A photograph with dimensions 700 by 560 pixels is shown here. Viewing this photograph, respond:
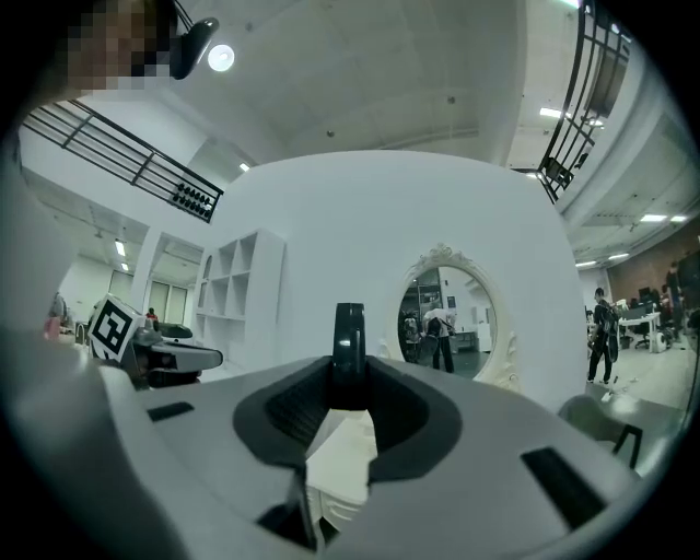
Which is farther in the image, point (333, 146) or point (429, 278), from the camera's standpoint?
point (333, 146)

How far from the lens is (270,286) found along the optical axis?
1.127 meters

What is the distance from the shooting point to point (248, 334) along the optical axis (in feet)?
2.953

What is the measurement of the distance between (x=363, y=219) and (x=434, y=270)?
55.5 centimetres

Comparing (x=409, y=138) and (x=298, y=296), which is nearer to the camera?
(x=298, y=296)

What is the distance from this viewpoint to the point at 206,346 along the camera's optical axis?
3.754 feet

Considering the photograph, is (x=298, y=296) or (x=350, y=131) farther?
(x=350, y=131)

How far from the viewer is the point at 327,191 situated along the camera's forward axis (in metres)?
1.265

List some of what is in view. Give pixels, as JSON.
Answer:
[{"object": "person", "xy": [601, 337]}, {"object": "grey chair", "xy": [596, 421]}]

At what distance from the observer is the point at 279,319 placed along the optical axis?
3.690ft

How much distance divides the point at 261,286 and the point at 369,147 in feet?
17.113

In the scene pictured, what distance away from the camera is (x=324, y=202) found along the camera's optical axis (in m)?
1.245

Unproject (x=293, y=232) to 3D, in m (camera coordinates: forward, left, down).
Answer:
(1.296, 0.450, -0.369)

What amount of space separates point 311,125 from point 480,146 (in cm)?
483.4

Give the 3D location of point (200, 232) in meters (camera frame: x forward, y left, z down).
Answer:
(2.302, 2.620, -0.797)

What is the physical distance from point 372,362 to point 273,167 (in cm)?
254.0

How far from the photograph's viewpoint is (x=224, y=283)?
1300 mm

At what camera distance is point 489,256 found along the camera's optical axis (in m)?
0.681
